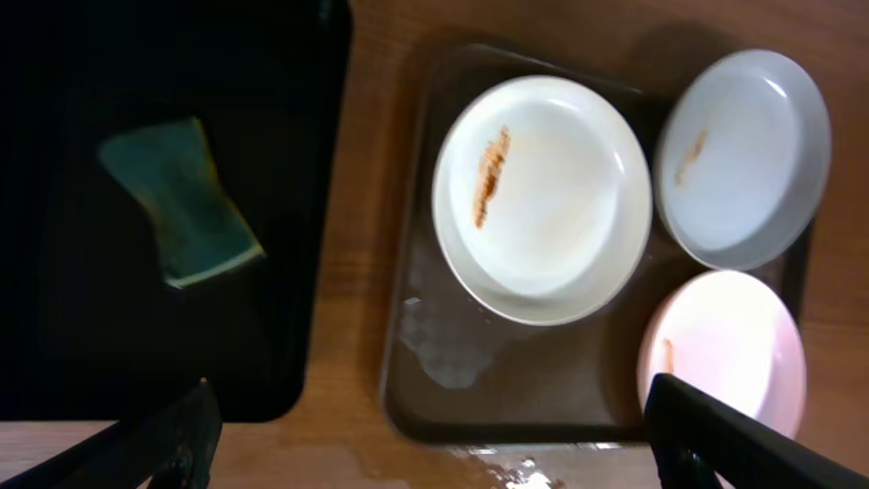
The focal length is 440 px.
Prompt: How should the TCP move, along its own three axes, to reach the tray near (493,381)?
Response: 4.6 centimetres right, 18.0 centimetres down and 19.8 centimetres forward

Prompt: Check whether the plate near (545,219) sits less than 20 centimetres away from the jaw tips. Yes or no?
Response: no

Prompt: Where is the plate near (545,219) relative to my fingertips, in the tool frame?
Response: 8.8 centimetres right, 6.6 centimetres down and 25.9 centimetres forward

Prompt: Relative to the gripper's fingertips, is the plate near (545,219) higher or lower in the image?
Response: higher

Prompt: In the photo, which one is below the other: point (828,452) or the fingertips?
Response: point (828,452)

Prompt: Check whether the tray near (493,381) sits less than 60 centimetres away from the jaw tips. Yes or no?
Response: yes

